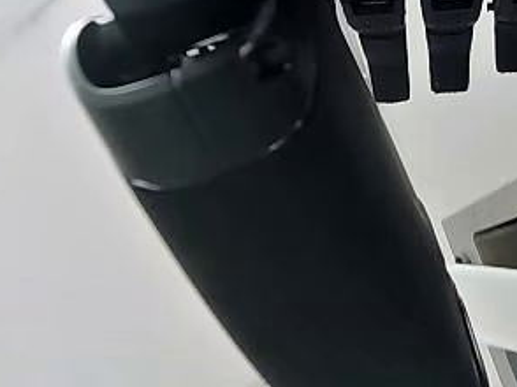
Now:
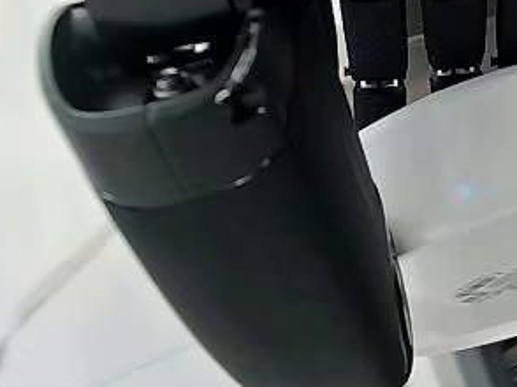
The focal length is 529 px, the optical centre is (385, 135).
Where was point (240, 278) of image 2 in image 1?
on the gripper
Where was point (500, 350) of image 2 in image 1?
out of view
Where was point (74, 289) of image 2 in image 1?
out of view
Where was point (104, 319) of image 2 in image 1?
out of view
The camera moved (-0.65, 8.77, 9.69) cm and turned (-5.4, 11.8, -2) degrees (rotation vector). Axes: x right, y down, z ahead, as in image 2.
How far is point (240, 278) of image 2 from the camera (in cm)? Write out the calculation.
In image 1: it moves with the camera, so can't triangulate
Depth by eye ~ 6.4 cm
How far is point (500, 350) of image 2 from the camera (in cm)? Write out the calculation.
In image 1: out of view, so can't triangulate
Depth by eye ~ 30.2 cm
